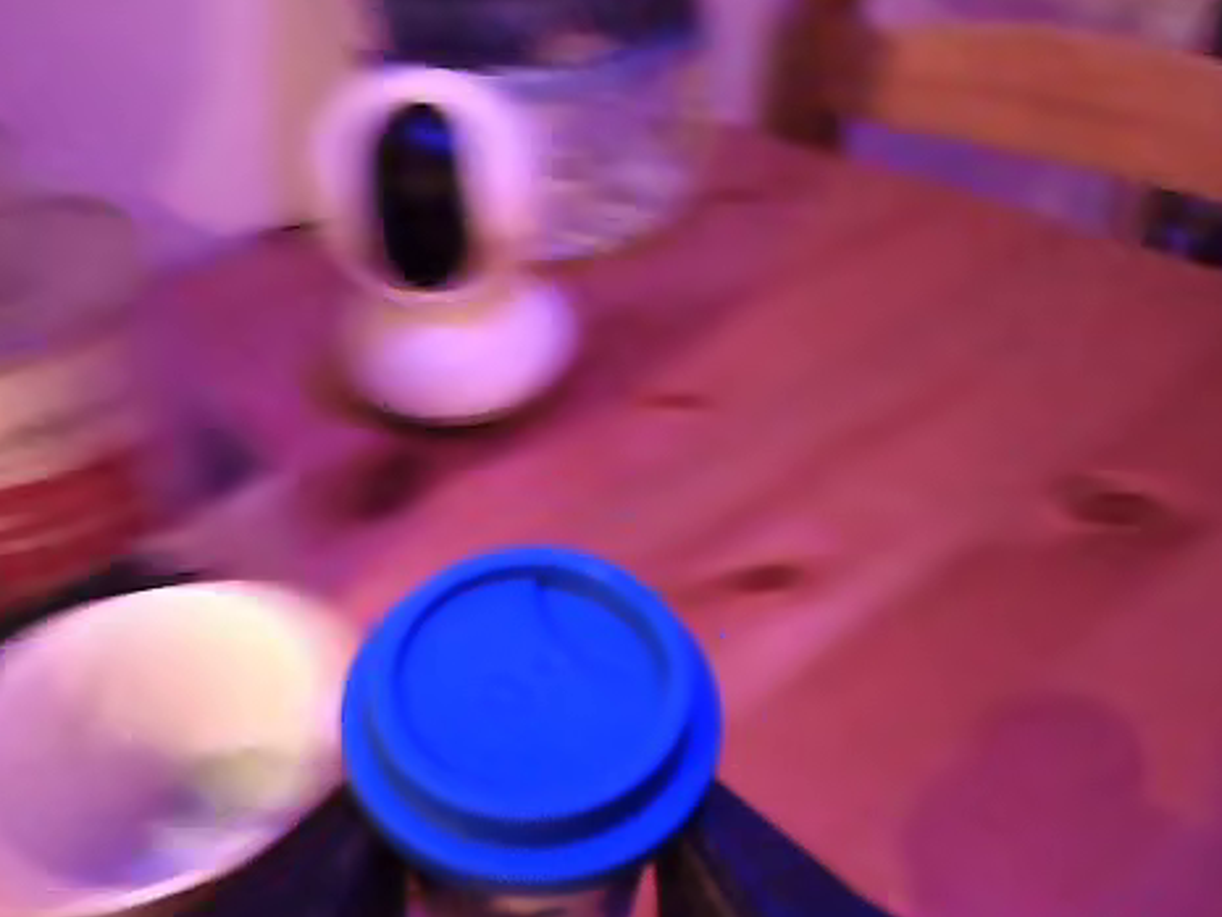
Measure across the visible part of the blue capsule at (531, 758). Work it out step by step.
Real span ≈ 3.2 cm
Endpoints: (394, 845), (700, 652)
Span in the image = √((700 - 394)² + (845 - 652)²) = 362 px
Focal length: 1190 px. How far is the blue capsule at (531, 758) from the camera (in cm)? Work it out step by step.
Depth = focal length · real span / span in the image = 1190 · 3.2 / 362 = 10.5 cm
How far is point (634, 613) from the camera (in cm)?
11.1
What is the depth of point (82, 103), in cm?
49.6
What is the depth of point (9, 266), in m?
0.30
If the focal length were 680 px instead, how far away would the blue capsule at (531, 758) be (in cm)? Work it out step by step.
Depth = focal length · real span / span in the image = 680 · 3.2 / 362 = 6.0 cm
